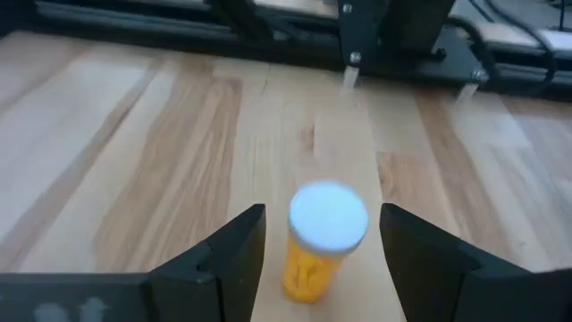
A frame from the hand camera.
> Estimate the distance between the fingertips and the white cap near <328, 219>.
1.5 cm
